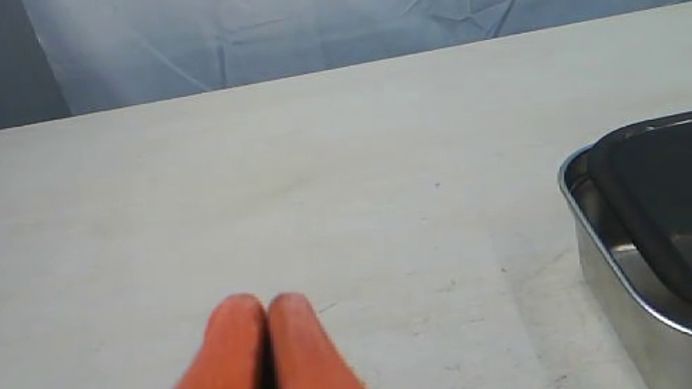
Input: How far to the left or right of where the gripper is pointing is the lid? [metres]
Output: right: 0.208 metres
Input: What's the camera's distance to the lid? [metres]
Output: 0.378 metres
